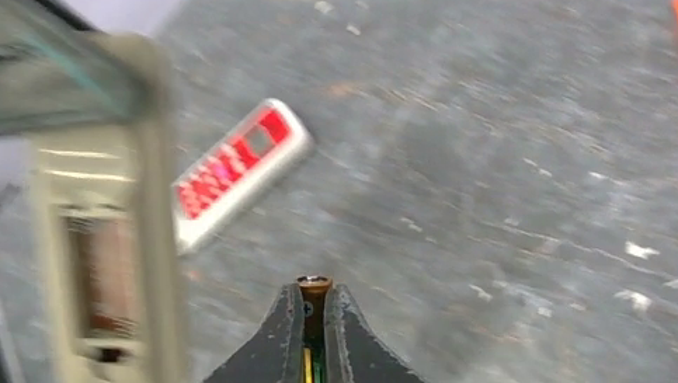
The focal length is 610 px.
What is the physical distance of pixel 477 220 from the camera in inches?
13.22

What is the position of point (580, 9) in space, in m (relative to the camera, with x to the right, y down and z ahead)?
(0.143, -0.108, 0.371)

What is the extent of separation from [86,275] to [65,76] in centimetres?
6.8

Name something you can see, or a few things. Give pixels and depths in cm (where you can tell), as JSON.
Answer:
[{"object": "red-and-white remote", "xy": [240, 170], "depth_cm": 42.6}, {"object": "remote control", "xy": [103, 275], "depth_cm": 20.7}, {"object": "slim battery", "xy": [313, 368]}]

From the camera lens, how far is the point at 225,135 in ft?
1.580

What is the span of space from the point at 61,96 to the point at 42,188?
0.111 ft

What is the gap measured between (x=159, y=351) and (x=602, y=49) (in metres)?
0.288

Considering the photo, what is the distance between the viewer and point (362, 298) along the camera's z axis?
1.142 ft

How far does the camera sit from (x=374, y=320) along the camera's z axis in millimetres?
337

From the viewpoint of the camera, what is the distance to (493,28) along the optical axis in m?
0.397

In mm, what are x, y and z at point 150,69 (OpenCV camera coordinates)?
(-60, -38, 192)

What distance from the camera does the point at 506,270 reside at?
0.314 meters

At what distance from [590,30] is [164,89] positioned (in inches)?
10.42

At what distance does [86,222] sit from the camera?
0.201m

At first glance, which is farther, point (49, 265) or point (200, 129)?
point (200, 129)

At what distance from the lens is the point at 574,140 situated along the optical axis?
13.02 inches

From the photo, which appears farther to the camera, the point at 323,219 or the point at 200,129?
the point at 200,129

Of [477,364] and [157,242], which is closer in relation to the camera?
[157,242]
